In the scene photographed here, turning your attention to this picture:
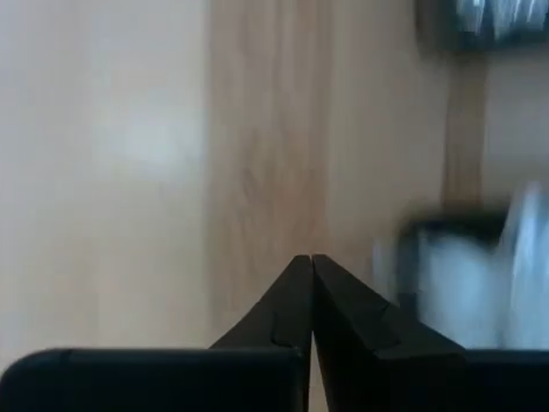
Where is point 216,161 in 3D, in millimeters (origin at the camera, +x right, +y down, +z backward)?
(-22, -16, -141)

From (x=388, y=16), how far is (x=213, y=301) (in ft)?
0.408

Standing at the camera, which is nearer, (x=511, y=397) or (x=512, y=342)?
(x=511, y=397)

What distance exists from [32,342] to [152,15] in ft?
0.439

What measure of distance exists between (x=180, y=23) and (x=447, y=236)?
0.125 meters

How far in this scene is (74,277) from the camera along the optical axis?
14.7 centimetres

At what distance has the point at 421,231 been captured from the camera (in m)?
0.140

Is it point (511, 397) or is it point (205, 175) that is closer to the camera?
point (511, 397)

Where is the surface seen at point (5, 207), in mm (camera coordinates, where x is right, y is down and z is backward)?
(-102, 0, -143)

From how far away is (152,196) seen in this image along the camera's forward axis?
14.3cm

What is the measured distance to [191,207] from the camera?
0.470 ft

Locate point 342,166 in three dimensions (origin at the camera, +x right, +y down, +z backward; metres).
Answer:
(0.025, -0.015, -0.141)

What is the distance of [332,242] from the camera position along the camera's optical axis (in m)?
0.145

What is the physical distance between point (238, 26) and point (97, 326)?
126 mm

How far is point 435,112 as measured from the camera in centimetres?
13.9

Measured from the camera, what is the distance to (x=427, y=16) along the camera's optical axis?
0.442ft

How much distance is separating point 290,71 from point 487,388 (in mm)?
123

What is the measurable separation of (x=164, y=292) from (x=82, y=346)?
41 millimetres

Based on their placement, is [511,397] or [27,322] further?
[27,322]

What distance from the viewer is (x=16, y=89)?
138mm

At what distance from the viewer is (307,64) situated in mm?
137
